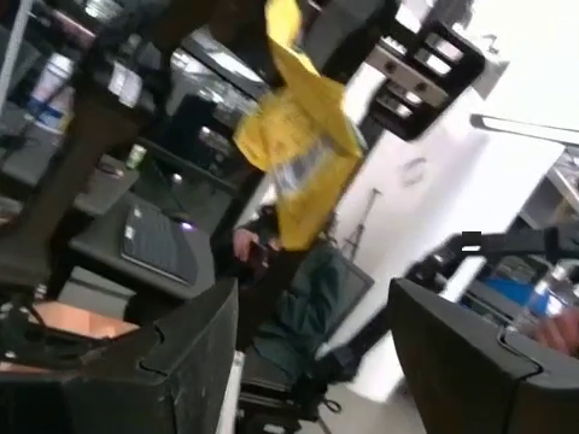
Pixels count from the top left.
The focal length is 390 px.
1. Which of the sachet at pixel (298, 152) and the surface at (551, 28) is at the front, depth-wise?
Going with the sachet at pixel (298, 152).
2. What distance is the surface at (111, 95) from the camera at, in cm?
Around 40.3 cm.
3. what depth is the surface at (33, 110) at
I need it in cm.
I'd say 108.8 cm.
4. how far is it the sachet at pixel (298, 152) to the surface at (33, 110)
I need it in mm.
Looks like 1269 mm.
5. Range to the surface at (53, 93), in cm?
The camera is 108.6 cm from the surface at (53, 93).
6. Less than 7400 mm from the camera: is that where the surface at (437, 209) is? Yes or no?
Yes.
